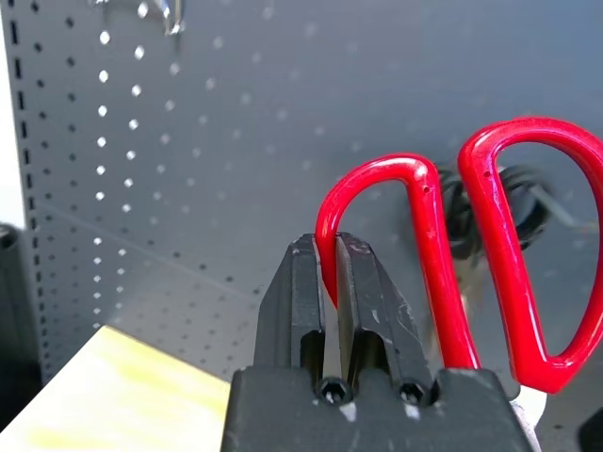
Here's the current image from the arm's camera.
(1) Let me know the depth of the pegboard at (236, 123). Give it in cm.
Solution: 23.4 centimetres.
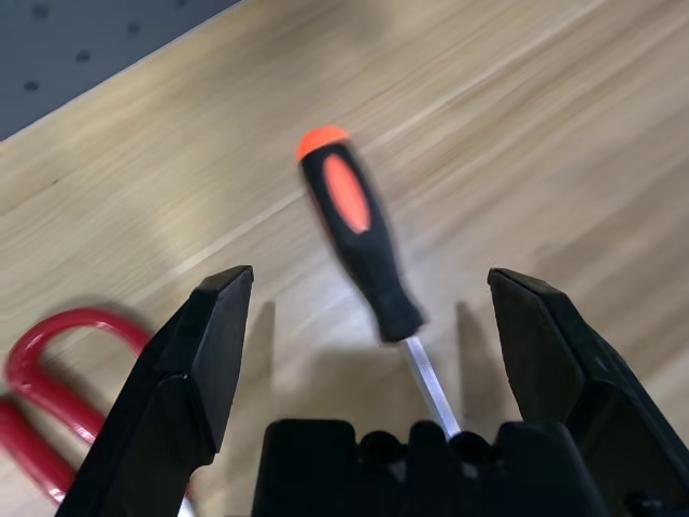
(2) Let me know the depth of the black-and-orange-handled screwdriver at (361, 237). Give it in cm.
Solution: 15.2 centimetres.
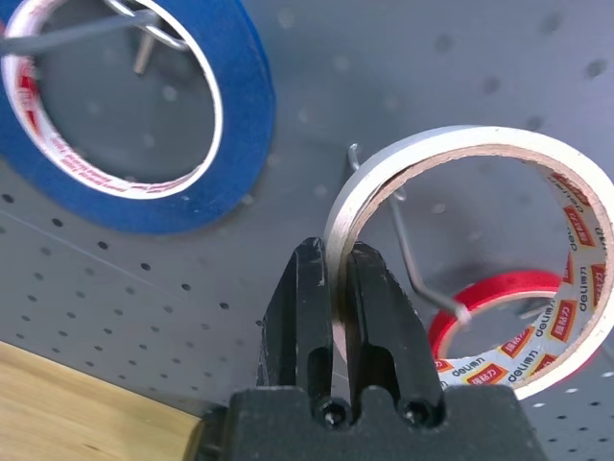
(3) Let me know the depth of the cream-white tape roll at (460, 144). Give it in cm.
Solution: 10.2 centimetres.
